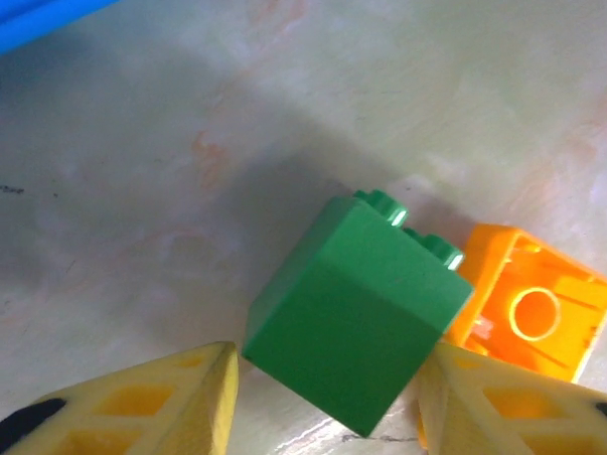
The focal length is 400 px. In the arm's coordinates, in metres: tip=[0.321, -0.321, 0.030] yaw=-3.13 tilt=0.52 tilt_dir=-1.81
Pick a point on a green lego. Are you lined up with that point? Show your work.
Green lego: at (365, 294)
Spot straight below the gripper: (326, 336)
Error right in the image ≈ 0.005 m
Error up in the image ≈ 0.014 m
Image right, in the arm's axes = (cos(yaw), sin(yaw)) = (cos(-3.13), sin(-3.13)) = (-1.000, -0.012)
Image up, in the arm's axes = (-sin(yaw), cos(yaw)) = (0.012, -1.000)
Move = error right * image right + error up * image up = 0.005 * (-1.000, -0.012) + 0.014 * (0.012, -1.000) = (-0.005, -0.014) m
Goal = tip + move = (0.321, -0.321) + (-0.005, -0.014) = (0.316, -0.335) m
Distance to move = sqrt((-0.005)^2 + (-0.014)^2) = 0.015 m
Lined up (within 0.02 m)? 0.015 < 0.02, so yes
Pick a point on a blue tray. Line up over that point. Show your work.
Blue tray: at (38, 1)
Spot straight below the gripper: (326, 336)
Error right in the image ≈ -0.056 m
Error up in the image ≈ 0.069 m
Image right, in the arm's axes = (cos(yaw), sin(yaw)) = (cos(-3.13), sin(-3.13)) = (-1.000, -0.012)
Image up, in the arm's axes = (-sin(yaw), cos(yaw)) = (0.012, -1.000)
Move = error right * image right + error up * image up = -0.056 * (-1.000, -0.012) + 0.069 * (0.012, -1.000) = (0.057, -0.068) m
Goal = tip + move = (0.321, -0.321) + (0.057, -0.068) = (0.378, -0.389) m
Distance to move = sqrt(0.057^2 + (-0.068)^2) = 0.089 m
Lined up before moving (within 0.02 m)? 0.089 >= 0.02, so no
